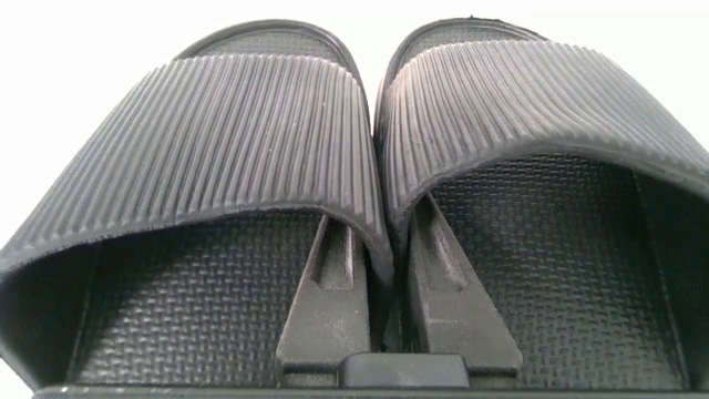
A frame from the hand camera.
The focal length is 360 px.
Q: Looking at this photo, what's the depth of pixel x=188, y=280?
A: 0.098 metres
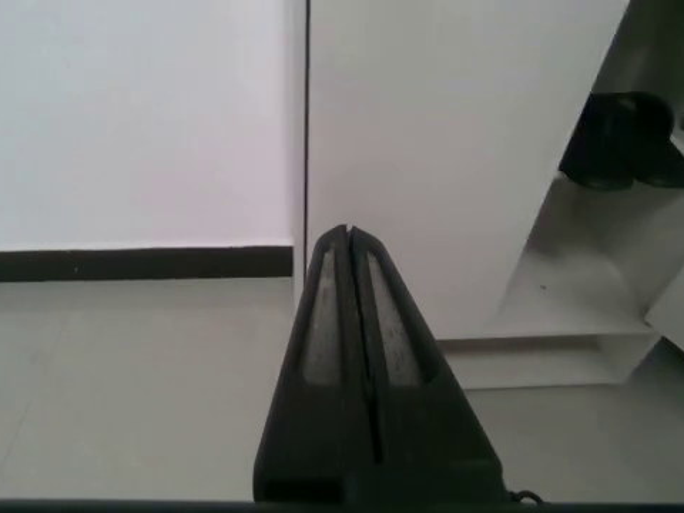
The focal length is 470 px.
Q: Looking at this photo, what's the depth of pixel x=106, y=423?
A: 0.563 metres
